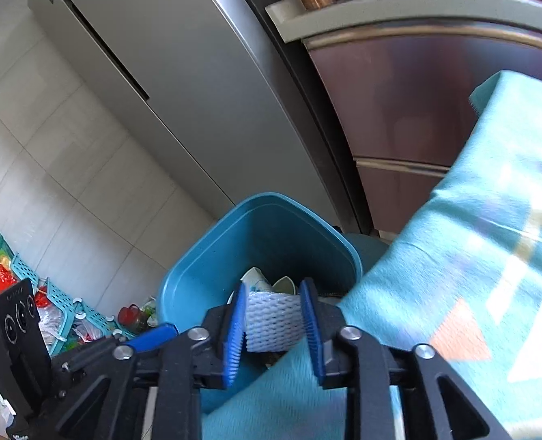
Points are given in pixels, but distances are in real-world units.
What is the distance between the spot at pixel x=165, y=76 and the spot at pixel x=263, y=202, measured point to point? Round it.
51cm

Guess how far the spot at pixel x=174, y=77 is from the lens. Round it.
52cm

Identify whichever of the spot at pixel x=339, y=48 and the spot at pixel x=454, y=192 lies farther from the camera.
the spot at pixel x=339, y=48

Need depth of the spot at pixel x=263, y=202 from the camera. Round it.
29cm

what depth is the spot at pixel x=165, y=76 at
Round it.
53cm

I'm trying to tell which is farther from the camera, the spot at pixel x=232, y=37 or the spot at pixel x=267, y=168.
the spot at pixel x=267, y=168

